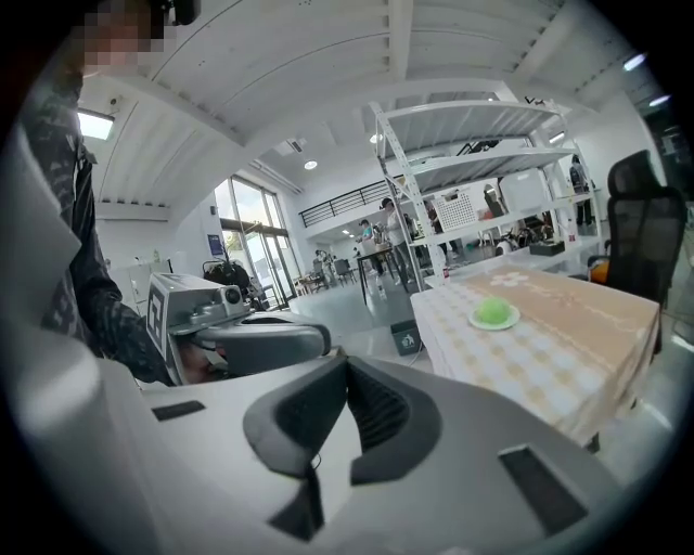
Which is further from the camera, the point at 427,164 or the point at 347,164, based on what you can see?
the point at 347,164

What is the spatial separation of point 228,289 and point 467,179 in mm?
1894

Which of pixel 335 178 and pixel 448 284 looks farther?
pixel 335 178

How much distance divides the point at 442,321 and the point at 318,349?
53.8 centimetres

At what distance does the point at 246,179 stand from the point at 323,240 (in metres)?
3.746

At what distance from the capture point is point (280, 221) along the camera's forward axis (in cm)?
630.8

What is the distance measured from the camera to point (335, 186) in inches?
257.57

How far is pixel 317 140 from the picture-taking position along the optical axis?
499.0 centimetres

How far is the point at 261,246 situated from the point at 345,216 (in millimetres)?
3685

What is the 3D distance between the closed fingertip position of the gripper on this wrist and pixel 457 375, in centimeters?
33.3

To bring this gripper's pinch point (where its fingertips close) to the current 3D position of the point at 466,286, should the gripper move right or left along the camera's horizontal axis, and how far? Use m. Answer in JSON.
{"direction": "right", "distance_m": 0.580}

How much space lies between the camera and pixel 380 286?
266.4 centimetres

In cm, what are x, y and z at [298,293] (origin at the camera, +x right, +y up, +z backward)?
(-178.7, -70.7, -576.8)

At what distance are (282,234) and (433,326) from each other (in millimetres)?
6514

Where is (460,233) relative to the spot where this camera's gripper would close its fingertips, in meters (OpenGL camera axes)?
(0.645, 0.282, -0.709)

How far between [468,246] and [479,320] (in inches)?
199.10

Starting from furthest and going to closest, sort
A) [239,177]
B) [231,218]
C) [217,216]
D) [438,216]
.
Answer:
[239,177]
[231,218]
[217,216]
[438,216]

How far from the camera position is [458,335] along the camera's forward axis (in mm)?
399

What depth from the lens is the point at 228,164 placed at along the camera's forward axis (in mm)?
1561

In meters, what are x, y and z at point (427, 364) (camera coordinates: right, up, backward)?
(0.693, -0.794, -1.240)

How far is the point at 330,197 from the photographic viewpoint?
668.1 centimetres

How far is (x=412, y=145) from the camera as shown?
120.1 centimetres

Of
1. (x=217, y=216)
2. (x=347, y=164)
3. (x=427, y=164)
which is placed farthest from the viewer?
(x=347, y=164)

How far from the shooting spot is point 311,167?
20.118ft

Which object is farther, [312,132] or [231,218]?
[312,132]

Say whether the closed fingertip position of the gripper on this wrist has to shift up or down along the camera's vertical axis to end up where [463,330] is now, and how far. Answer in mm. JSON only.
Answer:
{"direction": "down", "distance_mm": 113}

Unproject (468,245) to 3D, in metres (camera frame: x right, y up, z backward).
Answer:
(3.591, 0.839, -4.204)
